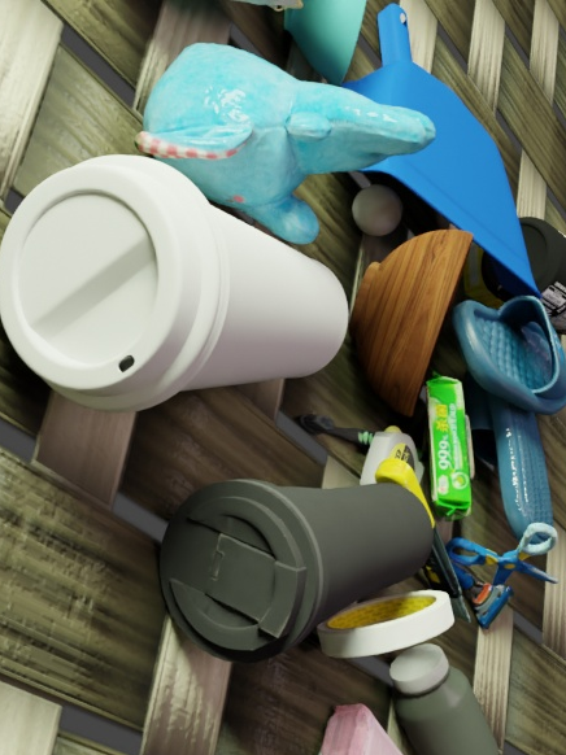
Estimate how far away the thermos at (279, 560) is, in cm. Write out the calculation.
Edge pixels: (157, 559), (428, 559)
Real size parallel to the image plane ≈ 17.5 cm
Size in the image = 428 − 157 = 271 px
Focal length ≈ 1190 px
Distance = focal length × real size / size in the image = 1190 × 17.5 / 271 = 76.8 cm
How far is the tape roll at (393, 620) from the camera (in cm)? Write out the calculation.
Edge pixels: (319, 642), (452, 608)
Real size parallel to the image plane ≈ 9.5 cm
Size in the image = √((452 − 319)² + (642 − 608)²) = 137 px
Distance = focal length × real size / size in the image = 1190 × 9.5 / 137 = 82.5 cm
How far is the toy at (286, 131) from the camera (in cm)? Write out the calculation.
Edge pixels: (176, 58), (426, 147)
Real size parallel to the image plane ≈ 16.6 cm
Size in the image = √((426 − 176)² + (147 − 58)²) = 265 px
Distance = focal length × real size / size in the image = 1190 × 16.6 / 265 = 74.5 cm
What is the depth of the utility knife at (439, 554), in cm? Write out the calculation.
Edge pixels: (381, 462), (473, 619)
Real size parallel to the image plane ≈ 14.2 cm
Size in the image = √((473 − 381)² + (619 − 462)²) = 182 px
Distance = focal length × real size / size in the image = 1190 × 14.2 / 182 = 92.8 cm
